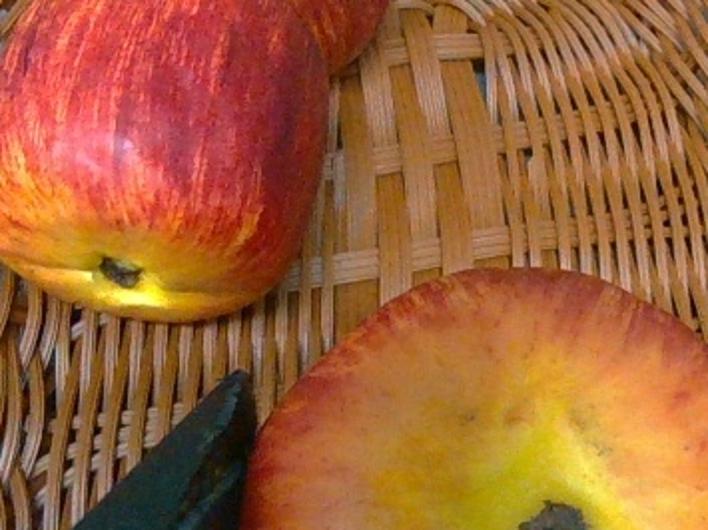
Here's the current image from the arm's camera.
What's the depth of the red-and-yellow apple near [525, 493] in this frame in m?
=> 0.077 m
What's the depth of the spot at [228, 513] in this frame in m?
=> 0.086 m
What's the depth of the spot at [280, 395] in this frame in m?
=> 0.185 m
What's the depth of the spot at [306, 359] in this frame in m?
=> 0.189 m
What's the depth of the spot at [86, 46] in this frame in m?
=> 0.136 m
